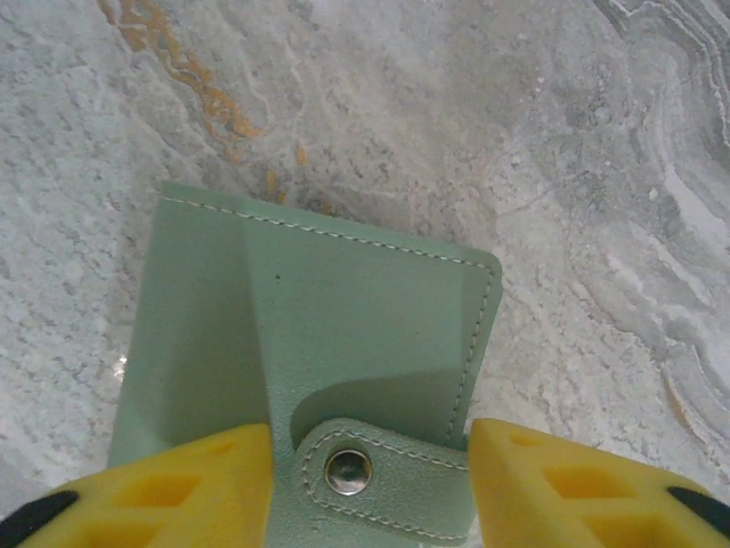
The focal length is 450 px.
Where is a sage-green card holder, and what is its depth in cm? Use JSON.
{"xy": [338, 331], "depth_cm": 8.7}
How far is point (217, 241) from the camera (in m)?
0.08
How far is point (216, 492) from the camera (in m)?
0.07
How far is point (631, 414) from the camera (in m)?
0.12
